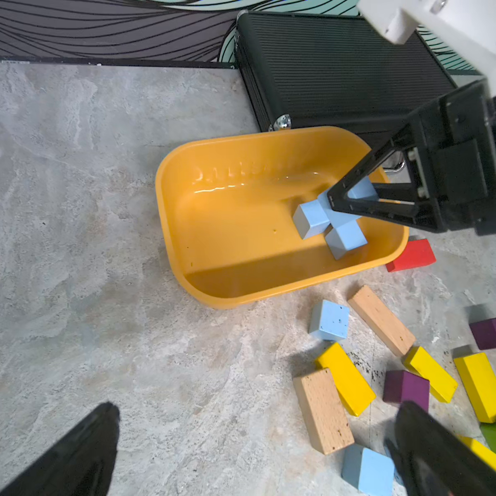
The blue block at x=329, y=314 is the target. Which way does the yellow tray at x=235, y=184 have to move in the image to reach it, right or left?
Right.

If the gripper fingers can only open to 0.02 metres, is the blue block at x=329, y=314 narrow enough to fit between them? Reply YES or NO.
NO.

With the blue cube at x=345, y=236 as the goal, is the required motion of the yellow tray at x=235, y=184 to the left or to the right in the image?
Right.

